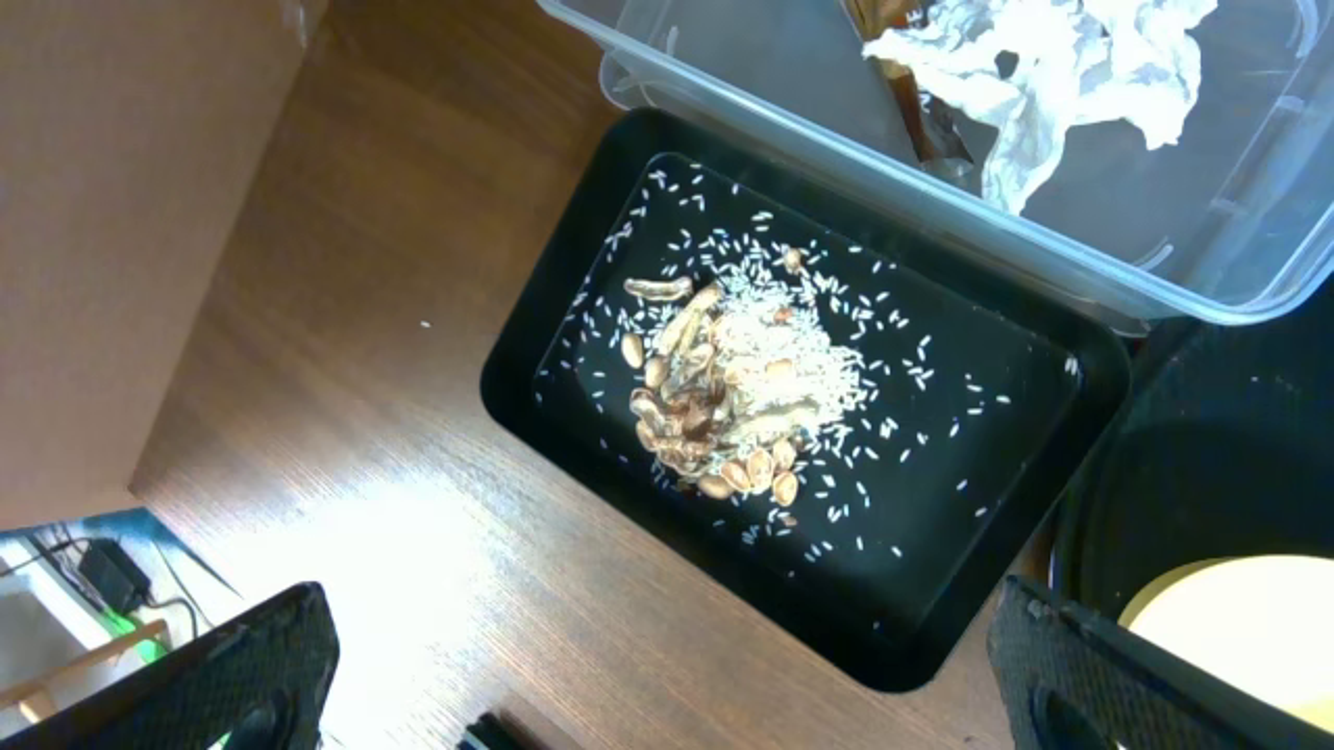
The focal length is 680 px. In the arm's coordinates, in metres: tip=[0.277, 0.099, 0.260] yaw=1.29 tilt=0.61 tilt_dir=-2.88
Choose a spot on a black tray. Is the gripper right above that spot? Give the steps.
Black tray: pixel (878, 603)
Going straight down, the gripper lands at: (842, 471)
Error right in the picture ≈ 0.018 m
Error up in the picture ≈ -0.065 m
Picture right, in the arm's axes = (cos(yaw), sin(yaw)) = (cos(1.29), sin(1.29)) = (0.277, 0.961)
Picture up, in the arm's axes = (-sin(yaw), cos(yaw)) = (-0.961, 0.277)
Move = error right · picture right + error up · picture up = 0.018 · (0.277, 0.961) + (-0.065) · (-0.961, 0.277) = (0.067, -0.001) m
Target = tip + move = (0.277, 0.099) + (0.067, -0.001) = (0.344, 0.098) m
Distance to move = √(0.067² + (-0.001)²) = 0.067 m
Lined up (within 0.02 m)? 0.067 ≥ 0.02, so no
